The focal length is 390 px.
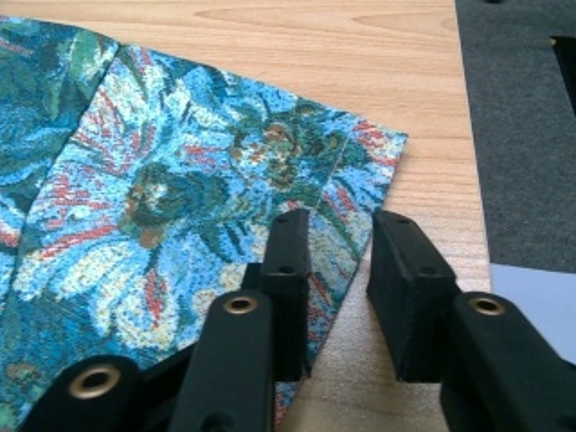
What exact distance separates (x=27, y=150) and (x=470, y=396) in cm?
14.8

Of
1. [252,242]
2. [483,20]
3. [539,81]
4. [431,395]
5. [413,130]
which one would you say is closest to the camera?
[431,395]

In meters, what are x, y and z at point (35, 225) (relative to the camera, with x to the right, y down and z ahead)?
(-0.077, 0.003, 0.121)

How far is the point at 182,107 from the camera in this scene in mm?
144

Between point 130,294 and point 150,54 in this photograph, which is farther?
point 150,54

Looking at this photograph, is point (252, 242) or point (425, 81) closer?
point (252, 242)

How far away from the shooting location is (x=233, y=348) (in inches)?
2.28

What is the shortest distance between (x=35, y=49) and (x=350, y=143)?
132 millimetres

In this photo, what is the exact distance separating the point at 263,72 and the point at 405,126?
6.3 centimetres

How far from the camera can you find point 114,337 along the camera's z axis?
0.343 feet

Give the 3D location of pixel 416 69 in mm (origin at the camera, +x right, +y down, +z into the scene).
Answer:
(52, -59, 155)

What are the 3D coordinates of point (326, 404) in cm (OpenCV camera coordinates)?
(1.0, 4.6, 9.5)

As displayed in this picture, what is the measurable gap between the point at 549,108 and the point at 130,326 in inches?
44.67

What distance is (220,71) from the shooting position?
0.15 m

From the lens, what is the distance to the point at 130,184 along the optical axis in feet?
0.43

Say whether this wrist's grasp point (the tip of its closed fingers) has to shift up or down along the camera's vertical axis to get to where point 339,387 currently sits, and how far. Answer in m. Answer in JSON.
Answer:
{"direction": "down", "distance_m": 0.034}

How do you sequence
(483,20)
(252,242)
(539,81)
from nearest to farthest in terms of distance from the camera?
(252,242) → (539,81) → (483,20)

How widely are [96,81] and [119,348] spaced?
0.334 feet

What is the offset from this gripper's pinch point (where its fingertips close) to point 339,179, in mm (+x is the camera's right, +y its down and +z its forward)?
(3, -20, 12)

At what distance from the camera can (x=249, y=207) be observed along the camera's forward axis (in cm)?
12.4

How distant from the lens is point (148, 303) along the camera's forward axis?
0.11 m

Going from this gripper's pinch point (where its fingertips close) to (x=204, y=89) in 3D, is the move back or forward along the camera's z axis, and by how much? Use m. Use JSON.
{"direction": "forward", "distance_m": 0.034}

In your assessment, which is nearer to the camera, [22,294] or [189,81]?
[22,294]

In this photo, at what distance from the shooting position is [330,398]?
9.6cm

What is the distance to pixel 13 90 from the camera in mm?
148

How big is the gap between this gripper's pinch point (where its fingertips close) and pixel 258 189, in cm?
3.2

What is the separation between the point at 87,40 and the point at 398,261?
154 millimetres
